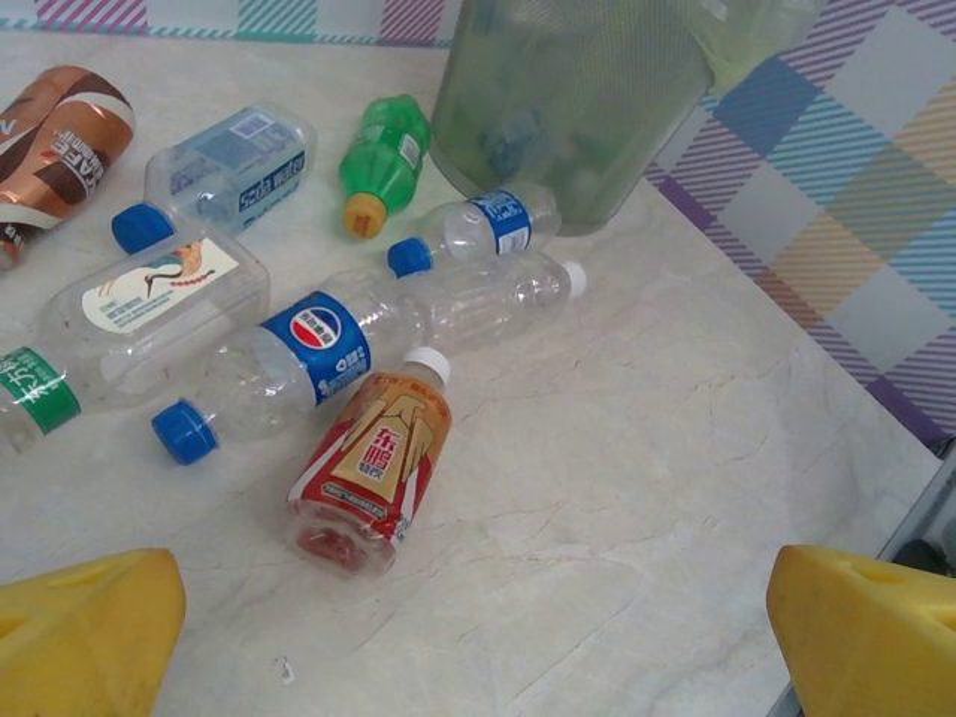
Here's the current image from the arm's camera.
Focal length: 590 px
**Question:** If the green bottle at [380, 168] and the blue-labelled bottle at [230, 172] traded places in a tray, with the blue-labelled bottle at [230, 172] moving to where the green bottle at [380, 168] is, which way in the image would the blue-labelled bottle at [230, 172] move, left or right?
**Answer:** right

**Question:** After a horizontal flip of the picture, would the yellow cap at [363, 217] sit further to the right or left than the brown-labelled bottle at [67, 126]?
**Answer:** left

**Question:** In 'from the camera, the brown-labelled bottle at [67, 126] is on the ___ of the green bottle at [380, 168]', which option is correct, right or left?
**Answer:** left

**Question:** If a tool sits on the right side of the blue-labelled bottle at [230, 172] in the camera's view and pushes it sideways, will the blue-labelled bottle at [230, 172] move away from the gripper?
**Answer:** yes

